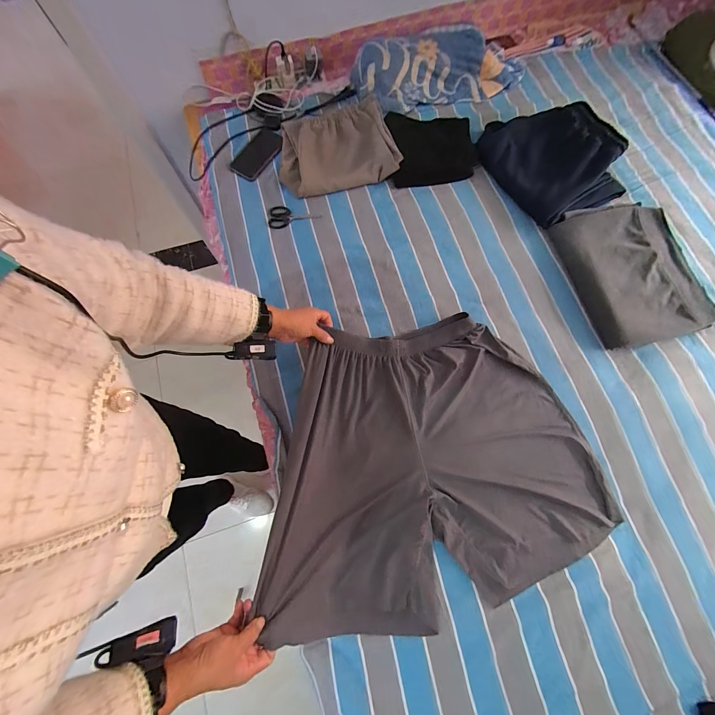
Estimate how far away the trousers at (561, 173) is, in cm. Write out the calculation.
Opposite edges: (512, 119), (597, 204)
Actual size: about 30.6 cm
Apparent size = sqrt((597 - 512)^2 + (204 - 119)^2) = 120 px
Focal length: about 310 px
Distance = focal length * actual size / apparent size = 310 * 30.6 / 120 = 79.0 cm
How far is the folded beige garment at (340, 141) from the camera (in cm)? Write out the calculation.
Opposite edges: (278, 178), (395, 143)
Actual size: about 31.7 cm
Apparent size = sqrt((395 - 278)^2 + (178 - 143)^2) = 122 px
Distance = focal length * actual size / apparent size = 310 * 31.7 / 122 = 80.5 cm
